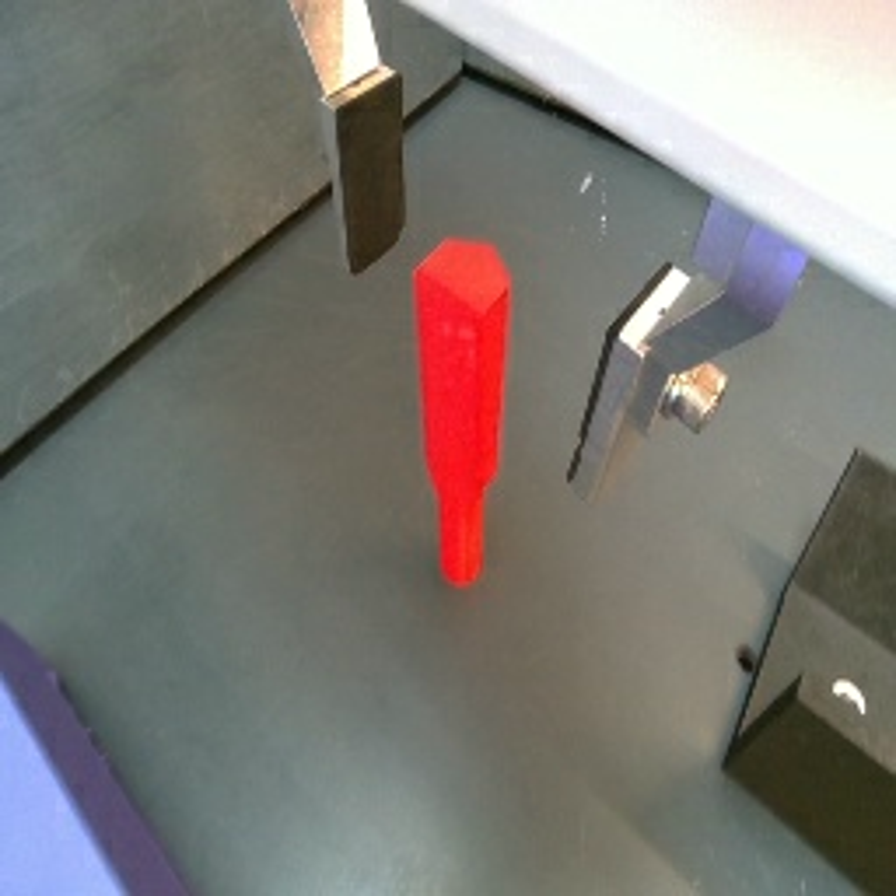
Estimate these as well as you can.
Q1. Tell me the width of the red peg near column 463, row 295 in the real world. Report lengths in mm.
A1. That'd be about 20 millimeters.

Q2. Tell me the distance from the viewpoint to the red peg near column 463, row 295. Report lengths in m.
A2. I'd say 0.123 meters.

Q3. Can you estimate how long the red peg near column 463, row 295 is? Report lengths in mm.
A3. 98 millimeters or so.

